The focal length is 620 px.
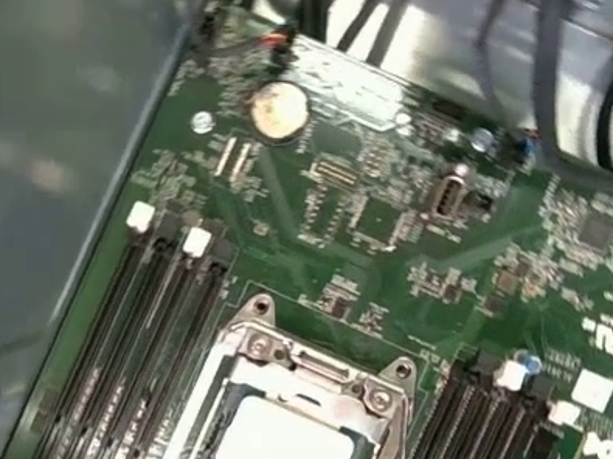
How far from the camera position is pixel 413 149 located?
0.748ft

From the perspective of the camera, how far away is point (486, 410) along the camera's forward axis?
220 mm

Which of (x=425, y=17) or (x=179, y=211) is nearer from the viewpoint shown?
(x=179, y=211)

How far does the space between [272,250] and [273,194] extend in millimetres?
20

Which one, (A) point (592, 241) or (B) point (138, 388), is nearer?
(B) point (138, 388)

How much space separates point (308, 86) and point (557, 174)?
0.092m

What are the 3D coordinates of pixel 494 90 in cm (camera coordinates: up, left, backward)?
(5.3, -7.1, -24.5)

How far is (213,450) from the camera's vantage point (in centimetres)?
21.1

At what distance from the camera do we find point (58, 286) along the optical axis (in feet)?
0.648

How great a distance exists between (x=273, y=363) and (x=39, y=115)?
0.388ft

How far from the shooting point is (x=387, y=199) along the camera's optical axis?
226 millimetres

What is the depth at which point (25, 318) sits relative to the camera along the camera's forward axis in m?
0.178

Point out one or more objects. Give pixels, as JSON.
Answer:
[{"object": "cpu", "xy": [272, 458]}]

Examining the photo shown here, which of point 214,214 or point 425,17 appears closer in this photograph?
point 214,214

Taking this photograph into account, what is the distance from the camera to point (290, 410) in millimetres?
212

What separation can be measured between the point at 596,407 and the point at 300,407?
0.108 metres

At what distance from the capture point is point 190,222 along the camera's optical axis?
8.55 inches

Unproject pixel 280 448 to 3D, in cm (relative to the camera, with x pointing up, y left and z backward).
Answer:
(-7.6, 0.9, -21.0)
